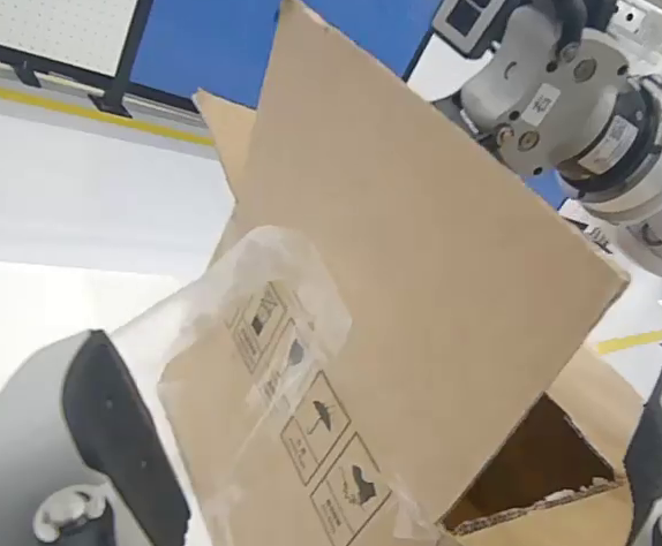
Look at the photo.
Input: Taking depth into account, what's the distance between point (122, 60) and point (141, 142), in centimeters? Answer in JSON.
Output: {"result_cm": 33.0}
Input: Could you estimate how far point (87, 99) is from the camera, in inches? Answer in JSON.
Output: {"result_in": 95.2}
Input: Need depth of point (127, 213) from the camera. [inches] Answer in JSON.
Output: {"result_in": 74.4}
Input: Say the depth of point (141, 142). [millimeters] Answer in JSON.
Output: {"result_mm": 2360}
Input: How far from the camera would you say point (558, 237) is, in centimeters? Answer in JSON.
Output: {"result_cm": 15.8}
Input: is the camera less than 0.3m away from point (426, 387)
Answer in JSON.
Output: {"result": true}
